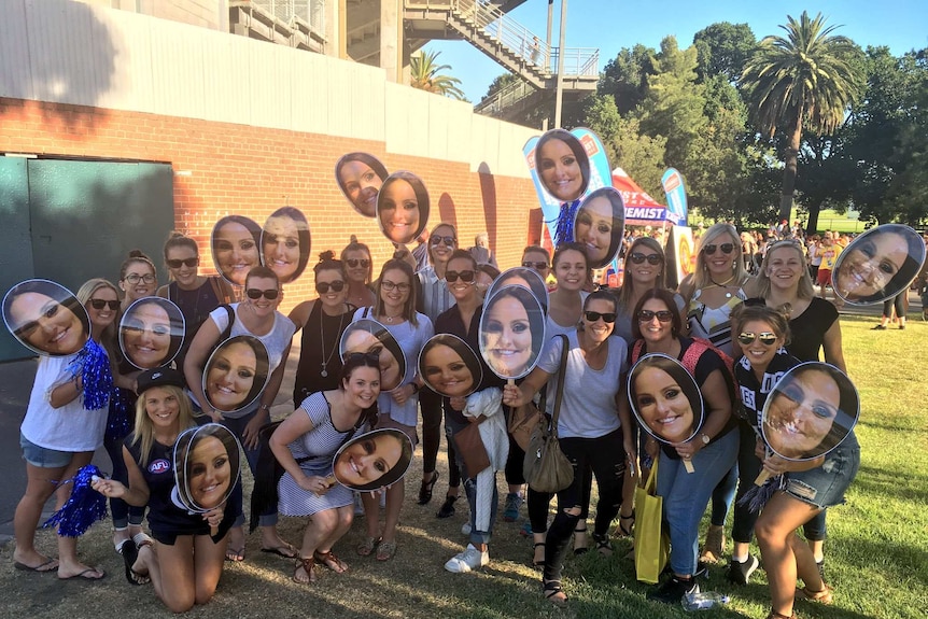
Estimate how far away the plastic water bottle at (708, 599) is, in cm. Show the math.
Edges: (681, 602), (730, 598)
True span ≈ 26.2 cm
Span in the image = √((730 − 681)² + (602 − 598)²) = 49 px
Focal length ≈ 590 px
Distance from the camera = focal length × true span ÷ span in the image = 590 × 26.2 ÷ 49 = 315.5 cm
